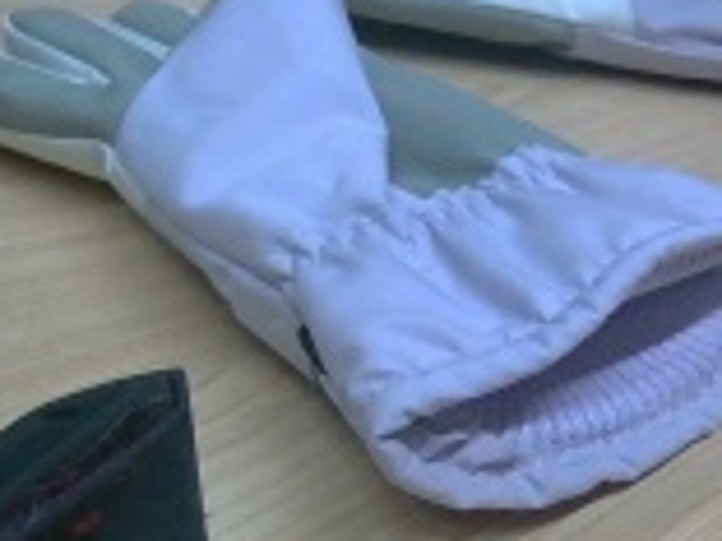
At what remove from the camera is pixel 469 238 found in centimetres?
19.3

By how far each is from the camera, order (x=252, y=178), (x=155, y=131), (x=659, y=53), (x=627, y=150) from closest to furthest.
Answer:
(x=252, y=178) → (x=155, y=131) → (x=627, y=150) → (x=659, y=53)

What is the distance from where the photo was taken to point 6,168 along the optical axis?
0.983 feet

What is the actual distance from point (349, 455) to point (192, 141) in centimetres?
8.6

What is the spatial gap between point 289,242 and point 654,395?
7.7 cm

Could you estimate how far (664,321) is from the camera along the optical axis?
19.8 centimetres

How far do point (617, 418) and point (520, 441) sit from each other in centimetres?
2.3

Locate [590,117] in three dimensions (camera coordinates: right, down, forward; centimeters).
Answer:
(7.8, -5.2, 33.9)

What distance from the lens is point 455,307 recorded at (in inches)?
7.10

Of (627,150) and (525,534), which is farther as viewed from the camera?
(627,150)

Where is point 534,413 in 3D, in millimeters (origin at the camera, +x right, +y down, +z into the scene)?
(31, 26, 180)

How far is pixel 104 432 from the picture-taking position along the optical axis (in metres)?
0.081

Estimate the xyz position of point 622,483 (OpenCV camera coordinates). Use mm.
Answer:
(49, 40, 184)

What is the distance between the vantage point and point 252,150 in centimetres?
23.2

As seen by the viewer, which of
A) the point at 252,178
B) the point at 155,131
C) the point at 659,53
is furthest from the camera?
the point at 659,53

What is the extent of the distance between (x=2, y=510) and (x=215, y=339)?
0.158 m

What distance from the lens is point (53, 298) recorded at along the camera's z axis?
24.3cm

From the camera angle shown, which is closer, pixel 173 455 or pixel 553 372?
pixel 173 455

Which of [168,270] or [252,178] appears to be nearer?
[252,178]

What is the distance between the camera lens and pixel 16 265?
10.03 inches

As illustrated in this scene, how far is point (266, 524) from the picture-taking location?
17.9 cm

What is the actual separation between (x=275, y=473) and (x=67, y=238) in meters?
0.103

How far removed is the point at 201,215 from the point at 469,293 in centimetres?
6.5
